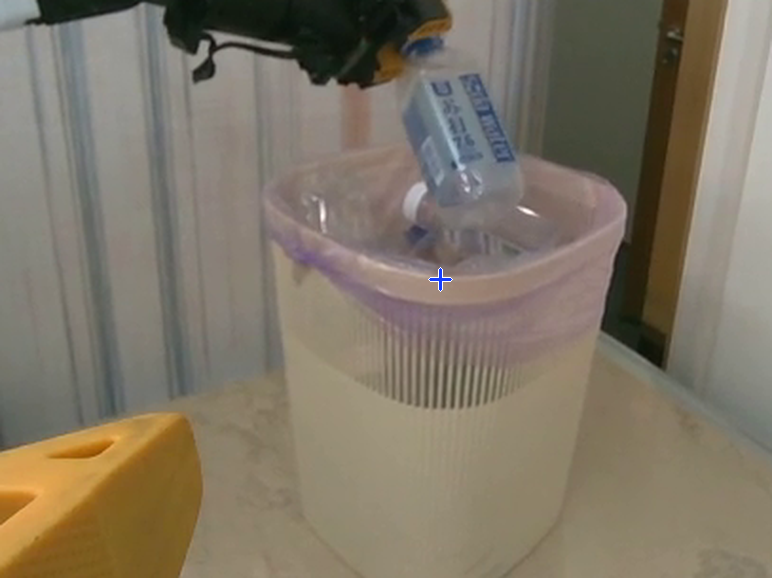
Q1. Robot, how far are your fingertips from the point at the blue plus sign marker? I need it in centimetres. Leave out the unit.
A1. 36.7

